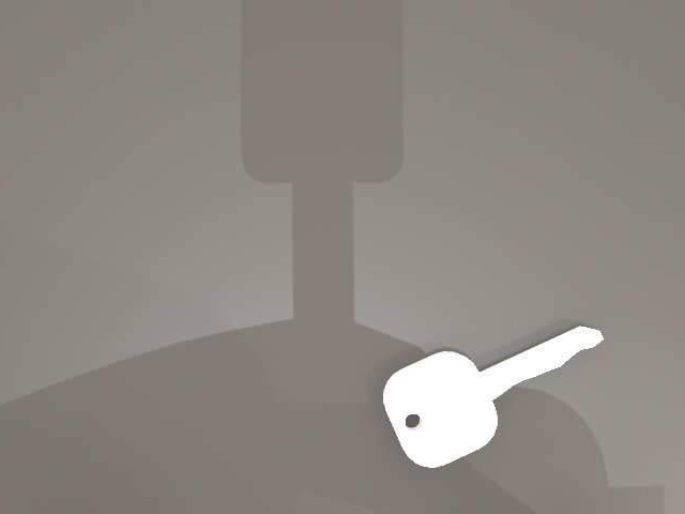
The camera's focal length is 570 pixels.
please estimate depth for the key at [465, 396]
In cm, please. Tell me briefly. It's about 13.2 centimeters away.
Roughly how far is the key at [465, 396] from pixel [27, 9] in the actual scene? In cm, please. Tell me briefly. 14.0 centimeters
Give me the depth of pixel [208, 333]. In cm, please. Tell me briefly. Pixel [208, 333] sits about 13.3 centimeters away.
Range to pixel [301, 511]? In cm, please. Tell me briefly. That's 13.2 centimeters.
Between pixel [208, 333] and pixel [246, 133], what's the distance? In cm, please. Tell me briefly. 4.9 centimeters
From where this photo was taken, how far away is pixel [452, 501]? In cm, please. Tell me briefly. The depth is 13.3 centimeters.
